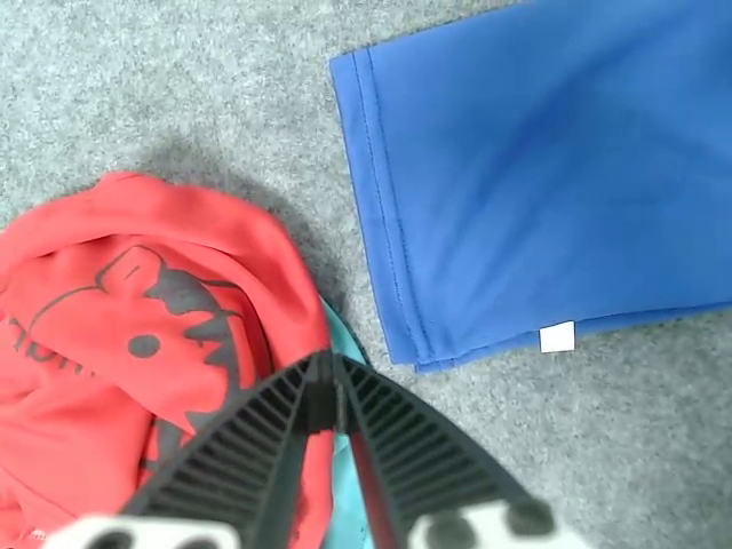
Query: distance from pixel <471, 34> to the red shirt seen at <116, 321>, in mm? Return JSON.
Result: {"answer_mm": 191}
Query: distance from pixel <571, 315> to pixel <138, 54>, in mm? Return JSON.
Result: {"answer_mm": 244}
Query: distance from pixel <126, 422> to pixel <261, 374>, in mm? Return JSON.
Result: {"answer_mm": 57}
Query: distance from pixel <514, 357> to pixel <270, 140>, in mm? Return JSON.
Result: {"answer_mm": 154}
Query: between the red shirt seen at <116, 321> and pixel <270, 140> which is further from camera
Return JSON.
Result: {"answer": "pixel <270, 140>"}
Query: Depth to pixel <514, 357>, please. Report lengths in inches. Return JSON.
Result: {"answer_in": 9.4}
